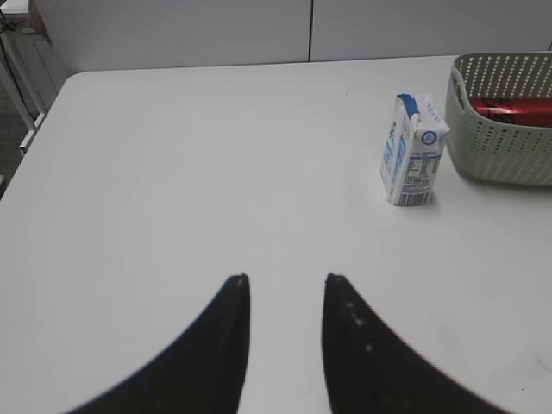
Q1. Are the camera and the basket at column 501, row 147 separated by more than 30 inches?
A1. no

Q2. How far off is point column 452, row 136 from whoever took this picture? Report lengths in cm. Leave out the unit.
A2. 49.6

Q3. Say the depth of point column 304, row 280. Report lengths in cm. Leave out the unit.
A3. 39.6

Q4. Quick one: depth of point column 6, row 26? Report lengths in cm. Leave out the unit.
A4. 76.8

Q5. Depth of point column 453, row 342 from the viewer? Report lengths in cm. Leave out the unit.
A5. 35.6

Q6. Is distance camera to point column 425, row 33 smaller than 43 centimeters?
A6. no

